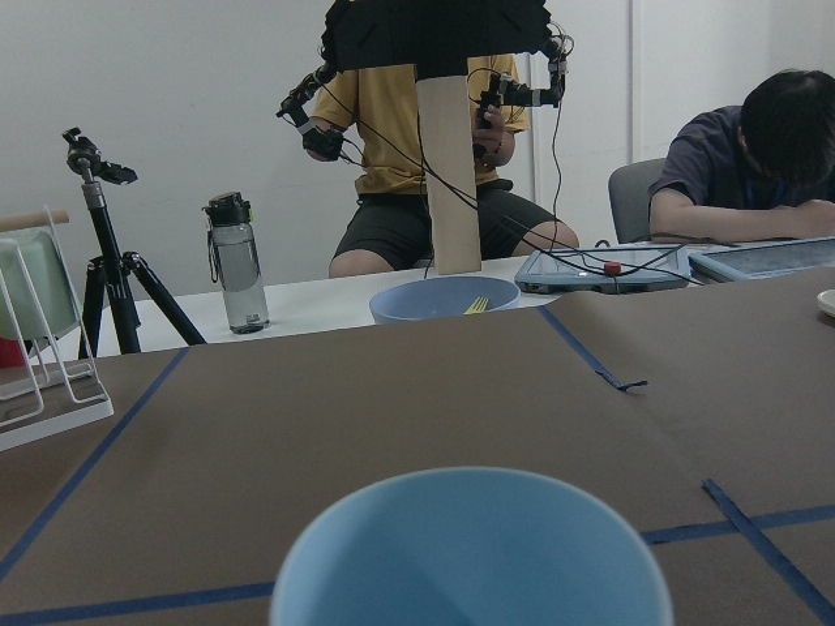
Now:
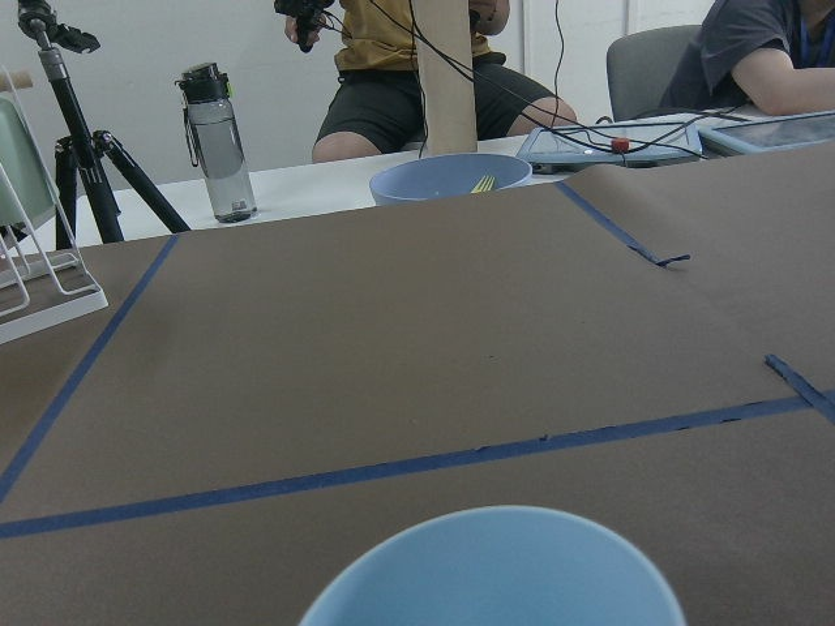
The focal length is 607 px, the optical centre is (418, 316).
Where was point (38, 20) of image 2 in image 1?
[84, 158]
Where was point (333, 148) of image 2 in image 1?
[348, 264]
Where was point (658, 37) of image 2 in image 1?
[654, 167]
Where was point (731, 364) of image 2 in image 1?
[670, 488]
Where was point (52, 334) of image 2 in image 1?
[60, 439]
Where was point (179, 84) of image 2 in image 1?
[205, 210]
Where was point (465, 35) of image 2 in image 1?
[469, 168]
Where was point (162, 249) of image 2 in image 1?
[171, 362]
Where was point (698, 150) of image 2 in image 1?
[687, 274]
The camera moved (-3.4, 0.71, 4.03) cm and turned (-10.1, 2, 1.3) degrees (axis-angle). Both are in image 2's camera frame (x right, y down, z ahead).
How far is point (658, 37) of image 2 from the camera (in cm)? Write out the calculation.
In image 1: (654, 167)
Lens distortion: small
Without the rotation = (654, 167) rotated by (10.1, -2, -1.3) degrees = (639, 44)
Parallax in x = 639 − 658 = -19 px
Pixels from centre = 639 − 418 = 221 px
Depth = (focal length × move right − pixels from centre × move ahead) ÷ parallax = (607 × (-3.4) − 221 × 4.03) ÷ (-19) = (-2063.8 − 890.63) ÷ (-19) = -2954.43 ÷ (-19) = 155.5 cm
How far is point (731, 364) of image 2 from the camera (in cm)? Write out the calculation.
In image 1: (670, 488)
Lens distortion: small
Without the rotation = (670, 488) rotated by (10.1, -2, -1.3) degrees = (640, 370)
Parallax in x = 640 − 731 = -91 px
Pixels from centre = 640 − 418 = 222 px
Depth = (focal length × move right − pixels from centre × move ahead) ÷ parallax = (607 × (-3.4) − 222 × 4.03) ÷ (-91) = (-2063.8 − 894.66) ÷ (-91) = -2958.46 ÷ (-91) = 32.5 cm
